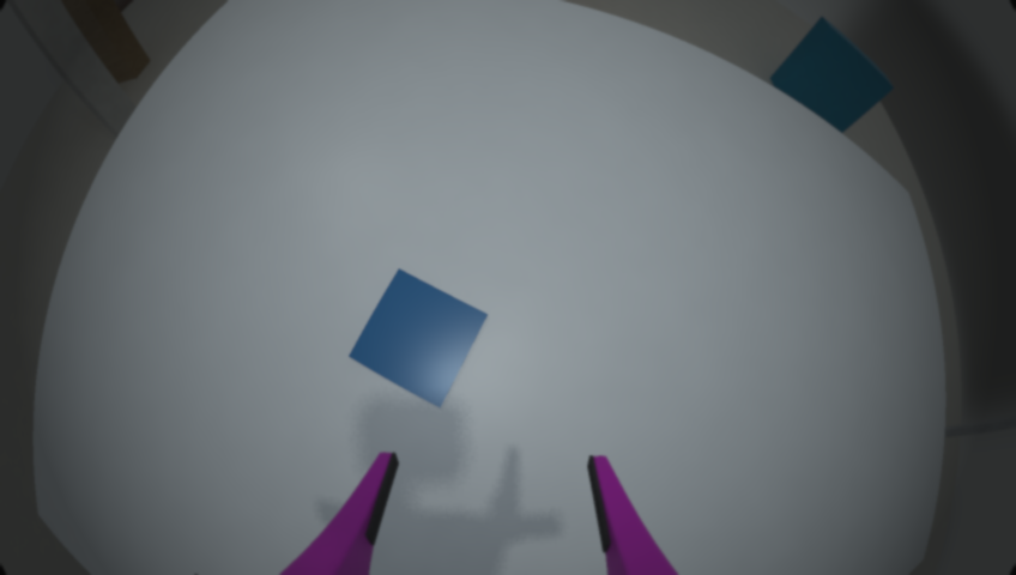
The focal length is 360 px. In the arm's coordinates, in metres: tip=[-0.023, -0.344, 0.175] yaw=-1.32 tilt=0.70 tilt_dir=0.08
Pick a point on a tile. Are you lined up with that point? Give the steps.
Tile: at (418, 337)
Where the gripper would land if lowered vertically: (475, 428)
Error right in the picture ≈ -0.036 m
Error up in the picture ≈ 0.054 m
Picture right, in the arm's axes = (cos(yaw), sin(yaw)) = (cos(-1.32), sin(-1.32)) = (0.248, -0.969)
Picture up, in the arm's axes = (-sin(yaw), cos(yaw)) = (0.969, 0.248)
Move = error right × picture right + error up × picture up = -0.036 × (0.248, -0.969) + 0.054 × (0.969, 0.248) = (0.043, 0.048) m
Goal = tip + move = (-0.023, -0.344) + (0.043, 0.048) = (0.020, -0.296) m
Distance to move = √(0.043² + 0.048²) = 0.064 m
Lined up (within 0.02 m)? 0.064 ≥ 0.02, so no
